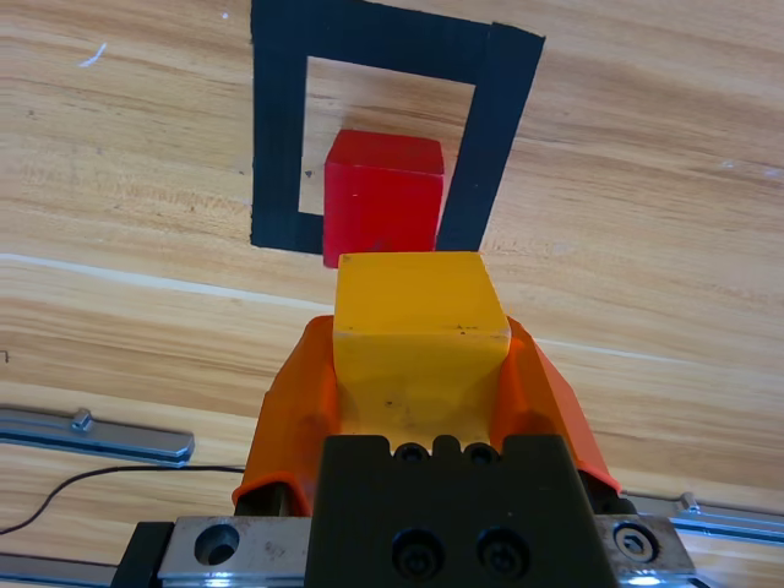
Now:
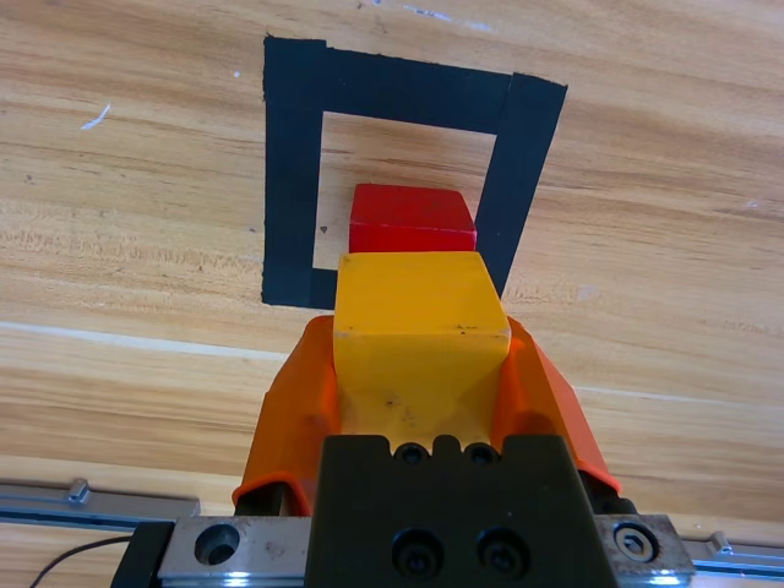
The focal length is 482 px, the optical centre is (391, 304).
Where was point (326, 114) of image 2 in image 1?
[310, 59]
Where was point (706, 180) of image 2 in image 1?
[681, 138]
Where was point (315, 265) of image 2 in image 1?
[300, 209]
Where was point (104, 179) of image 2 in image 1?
[102, 117]
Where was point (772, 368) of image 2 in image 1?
[744, 331]
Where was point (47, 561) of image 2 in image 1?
[54, 485]
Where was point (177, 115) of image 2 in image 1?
[169, 56]
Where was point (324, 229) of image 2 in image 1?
[309, 174]
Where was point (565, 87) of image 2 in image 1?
[543, 38]
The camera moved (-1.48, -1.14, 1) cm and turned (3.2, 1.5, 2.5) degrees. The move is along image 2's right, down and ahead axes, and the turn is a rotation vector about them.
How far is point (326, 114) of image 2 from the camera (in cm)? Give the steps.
Match in image 1: (310, 59)
Lens distortion: small
Without the rotation = (310, 59) rotated by (-3.2, -1.5, -2.5) degrees = (289, 95)
Parallax in x = 289 - 326 = -37 px
Pixels from centre = 289 - 391 = -102 px
Depth = (focal length * move right - pixels from centre * move ahead) / parallax = (482 * (-1.48) - (-102) * 1) / (-37) = (-713.36 - (-102)) / (-37) = -611.36 / (-37) = 16.5 cm
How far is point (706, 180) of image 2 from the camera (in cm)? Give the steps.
Match in image 1: (681, 138)
Lens distortion: small
Without the rotation = (681, 138) rotated by (-3.2, -1.5, -2.5) degrees = (652, 158)
Parallax in x = 652 - 706 = -54 px
Pixels from centre = 652 - 391 = 261 px
Depth = (focal length * move right - pixels from centre * move ahead) / parallax = (482 * (-1.48) - 261 * 1) / (-54) = (-713.36 - 261) / (-54) = -974.36 / (-54) = 18.0 cm
